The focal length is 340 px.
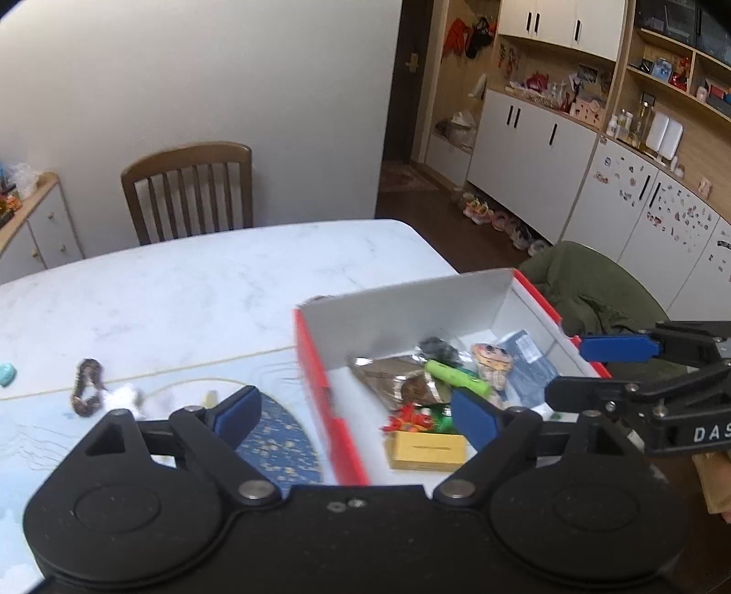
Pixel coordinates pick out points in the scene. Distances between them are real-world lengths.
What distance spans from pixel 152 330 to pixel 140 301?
0.242 feet

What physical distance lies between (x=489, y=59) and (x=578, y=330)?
8.476 ft

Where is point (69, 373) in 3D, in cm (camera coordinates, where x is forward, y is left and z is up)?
(33.1, 39.1, -8.3)

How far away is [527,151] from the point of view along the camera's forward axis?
72.65 inches

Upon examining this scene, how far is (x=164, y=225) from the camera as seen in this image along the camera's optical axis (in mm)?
1049

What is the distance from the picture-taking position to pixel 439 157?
272.9cm

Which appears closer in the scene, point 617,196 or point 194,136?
point 194,136

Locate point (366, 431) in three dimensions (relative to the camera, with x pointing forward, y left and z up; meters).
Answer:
(0.341, -0.008, -0.123)

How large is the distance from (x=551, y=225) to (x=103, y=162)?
2.33 metres

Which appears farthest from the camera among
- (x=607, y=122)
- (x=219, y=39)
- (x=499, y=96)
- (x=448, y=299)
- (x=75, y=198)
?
(x=499, y=96)

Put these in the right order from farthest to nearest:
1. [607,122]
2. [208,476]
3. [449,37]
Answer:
[449,37] → [607,122] → [208,476]

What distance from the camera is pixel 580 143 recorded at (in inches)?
57.36

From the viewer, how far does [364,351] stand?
1.287 feet

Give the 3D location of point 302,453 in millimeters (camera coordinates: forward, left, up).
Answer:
(318, 56, -140)

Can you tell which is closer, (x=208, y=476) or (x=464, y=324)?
(x=208, y=476)

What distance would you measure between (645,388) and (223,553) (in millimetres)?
160

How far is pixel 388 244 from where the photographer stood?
0.60 meters

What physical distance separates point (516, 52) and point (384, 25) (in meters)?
1.65

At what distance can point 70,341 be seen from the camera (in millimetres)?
368

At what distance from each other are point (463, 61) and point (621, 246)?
2.09m

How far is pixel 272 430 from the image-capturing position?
1.089ft

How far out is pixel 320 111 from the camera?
1083mm

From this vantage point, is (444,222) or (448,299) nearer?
(448,299)
